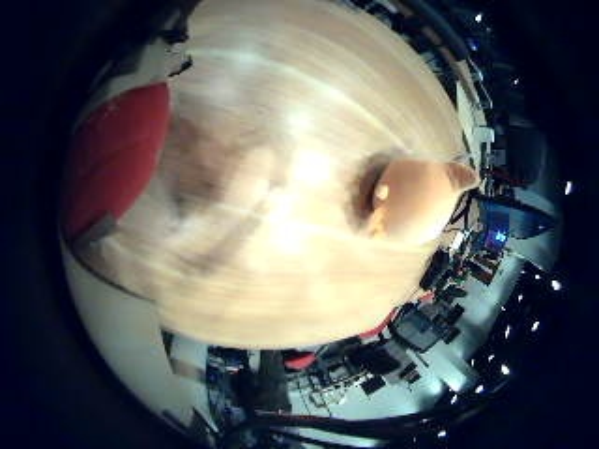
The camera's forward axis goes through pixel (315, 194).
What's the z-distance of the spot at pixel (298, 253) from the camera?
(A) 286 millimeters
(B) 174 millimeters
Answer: B
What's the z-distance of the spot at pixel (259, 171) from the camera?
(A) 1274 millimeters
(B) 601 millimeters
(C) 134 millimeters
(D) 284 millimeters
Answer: C
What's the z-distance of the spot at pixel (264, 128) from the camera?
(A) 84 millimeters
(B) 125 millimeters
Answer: B
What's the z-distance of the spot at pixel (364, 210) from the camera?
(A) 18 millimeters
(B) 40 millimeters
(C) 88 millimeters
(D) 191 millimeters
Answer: D
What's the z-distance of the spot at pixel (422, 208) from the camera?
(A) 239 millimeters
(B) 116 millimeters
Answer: B
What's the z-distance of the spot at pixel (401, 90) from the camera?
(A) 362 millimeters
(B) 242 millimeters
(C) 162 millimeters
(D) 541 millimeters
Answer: C
